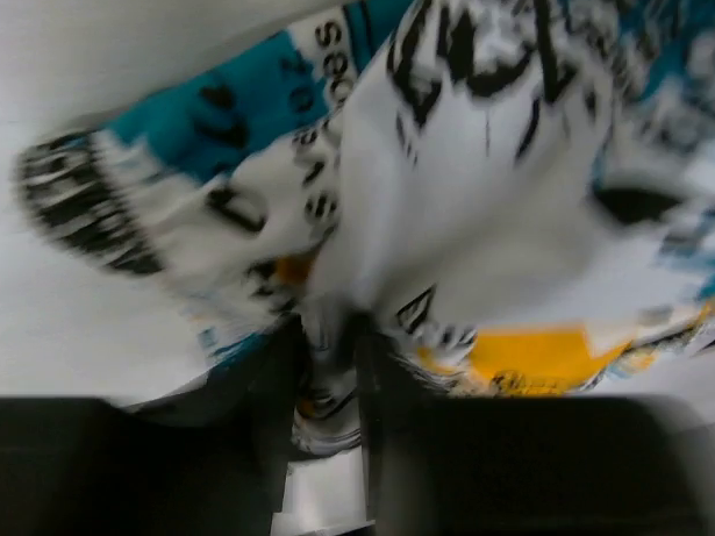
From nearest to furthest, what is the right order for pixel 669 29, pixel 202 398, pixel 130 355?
pixel 202 398 → pixel 669 29 → pixel 130 355

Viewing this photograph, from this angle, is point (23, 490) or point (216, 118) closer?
point (23, 490)

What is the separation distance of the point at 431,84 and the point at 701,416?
602 mm

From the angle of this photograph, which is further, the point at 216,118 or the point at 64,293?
the point at 64,293

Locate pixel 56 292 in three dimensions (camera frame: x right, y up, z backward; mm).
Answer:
(-95, -8, -140)

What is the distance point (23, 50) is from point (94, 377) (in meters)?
0.136

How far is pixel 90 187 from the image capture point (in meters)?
0.098

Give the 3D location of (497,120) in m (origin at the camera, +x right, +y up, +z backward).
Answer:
(0.031, 0.033, -0.102)

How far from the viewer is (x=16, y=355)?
15.8 cm

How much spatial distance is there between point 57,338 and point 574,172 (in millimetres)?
173

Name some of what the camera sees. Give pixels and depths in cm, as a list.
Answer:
- fabric [480, 187]: 11.2 cm

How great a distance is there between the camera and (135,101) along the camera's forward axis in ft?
0.333

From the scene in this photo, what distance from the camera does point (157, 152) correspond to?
0.095 metres

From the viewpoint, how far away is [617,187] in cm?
11.9

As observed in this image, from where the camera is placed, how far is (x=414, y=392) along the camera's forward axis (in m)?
0.084

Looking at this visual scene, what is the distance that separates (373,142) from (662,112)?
7.1cm

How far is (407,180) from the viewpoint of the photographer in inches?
4.20

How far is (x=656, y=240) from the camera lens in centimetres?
13.0
